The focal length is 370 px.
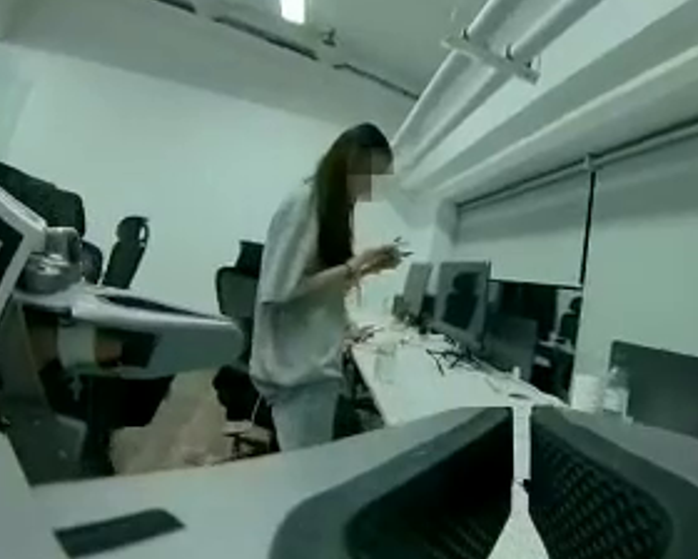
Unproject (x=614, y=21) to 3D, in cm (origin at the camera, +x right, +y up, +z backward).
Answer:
(84.5, 92.0, -90.4)

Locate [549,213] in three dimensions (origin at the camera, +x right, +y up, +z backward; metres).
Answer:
(0.999, 0.331, -1.725)

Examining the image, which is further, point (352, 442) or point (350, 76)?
point (350, 76)

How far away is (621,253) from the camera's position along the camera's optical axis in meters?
1.160

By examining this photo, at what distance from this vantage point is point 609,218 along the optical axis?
1.250 m

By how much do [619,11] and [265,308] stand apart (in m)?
1.532

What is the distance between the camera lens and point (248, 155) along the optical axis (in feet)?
12.695

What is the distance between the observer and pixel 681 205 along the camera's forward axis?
0.876 metres

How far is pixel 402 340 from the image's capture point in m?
2.078

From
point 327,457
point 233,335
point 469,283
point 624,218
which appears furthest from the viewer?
point 469,283

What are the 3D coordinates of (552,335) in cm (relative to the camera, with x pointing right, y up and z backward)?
(88.9, -28.3, -155.4)

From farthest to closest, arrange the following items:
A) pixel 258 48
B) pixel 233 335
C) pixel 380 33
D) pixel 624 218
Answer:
1. pixel 258 48
2. pixel 380 33
3. pixel 624 218
4. pixel 233 335

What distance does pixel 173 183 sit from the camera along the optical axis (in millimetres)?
3778

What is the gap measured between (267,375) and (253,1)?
12.311 feet

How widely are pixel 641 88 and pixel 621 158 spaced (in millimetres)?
373

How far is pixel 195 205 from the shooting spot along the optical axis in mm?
3802

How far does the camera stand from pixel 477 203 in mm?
2758

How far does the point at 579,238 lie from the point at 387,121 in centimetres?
310.9

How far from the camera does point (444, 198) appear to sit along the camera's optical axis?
3.114 metres

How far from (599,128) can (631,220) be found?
39.1 centimetres

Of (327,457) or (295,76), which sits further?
(295,76)

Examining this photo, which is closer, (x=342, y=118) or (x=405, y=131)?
(x=405, y=131)

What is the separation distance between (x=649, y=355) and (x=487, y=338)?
938 millimetres
